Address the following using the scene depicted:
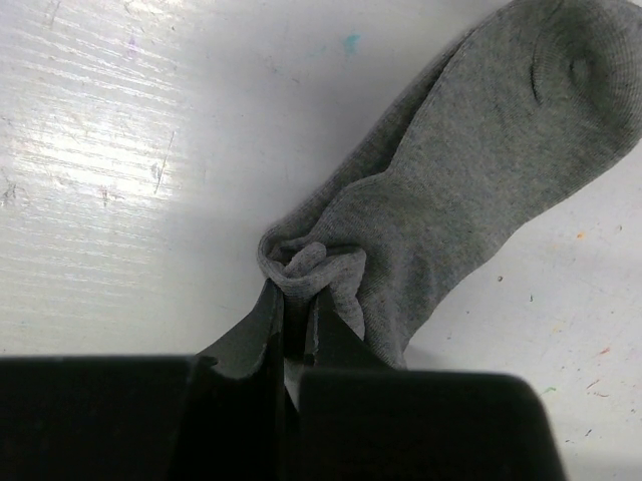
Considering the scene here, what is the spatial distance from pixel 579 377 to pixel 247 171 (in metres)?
0.235

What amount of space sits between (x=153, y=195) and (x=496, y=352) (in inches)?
7.43

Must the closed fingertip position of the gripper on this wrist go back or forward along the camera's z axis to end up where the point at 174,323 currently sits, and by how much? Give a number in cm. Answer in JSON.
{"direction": "forward", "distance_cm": 1.9}

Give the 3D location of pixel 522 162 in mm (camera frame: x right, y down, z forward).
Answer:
(84, -33, 161)

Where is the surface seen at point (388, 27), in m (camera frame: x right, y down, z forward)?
(0.023, -0.072, 0.131)

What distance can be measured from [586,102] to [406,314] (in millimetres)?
112

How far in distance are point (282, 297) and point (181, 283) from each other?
0.058 meters

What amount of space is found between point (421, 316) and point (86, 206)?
0.147 meters

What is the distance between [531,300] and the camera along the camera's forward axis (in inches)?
7.89

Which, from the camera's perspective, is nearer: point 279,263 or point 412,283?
point 279,263

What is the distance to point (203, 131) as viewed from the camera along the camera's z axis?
0.135 m

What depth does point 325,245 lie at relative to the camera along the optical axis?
0.156 meters

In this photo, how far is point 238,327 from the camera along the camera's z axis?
97mm

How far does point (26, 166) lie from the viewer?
0.130 meters

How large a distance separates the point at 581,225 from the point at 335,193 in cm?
12.2

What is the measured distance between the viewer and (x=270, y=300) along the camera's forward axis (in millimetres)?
119

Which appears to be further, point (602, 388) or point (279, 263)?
point (602, 388)

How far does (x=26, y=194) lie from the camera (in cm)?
13.4

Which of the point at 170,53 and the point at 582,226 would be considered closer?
the point at 170,53

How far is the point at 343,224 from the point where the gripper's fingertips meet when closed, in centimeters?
3.0

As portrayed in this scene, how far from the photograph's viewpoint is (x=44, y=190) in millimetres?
134

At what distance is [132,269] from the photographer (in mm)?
153

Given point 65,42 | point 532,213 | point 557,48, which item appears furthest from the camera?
point 532,213

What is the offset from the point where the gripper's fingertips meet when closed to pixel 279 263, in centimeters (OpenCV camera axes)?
(-1.0, -1.0, 0.4)

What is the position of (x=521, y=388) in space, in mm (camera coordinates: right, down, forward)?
(17, 12, 33)

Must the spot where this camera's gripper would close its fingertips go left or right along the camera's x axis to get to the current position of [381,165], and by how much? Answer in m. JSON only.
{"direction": "right", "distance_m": 0.030}

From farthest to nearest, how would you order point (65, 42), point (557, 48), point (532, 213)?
1. point (532, 213)
2. point (557, 48)
3. point (65, 42)
